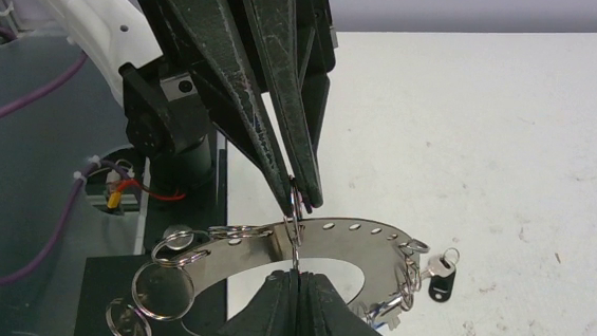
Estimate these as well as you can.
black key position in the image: (442, 282)
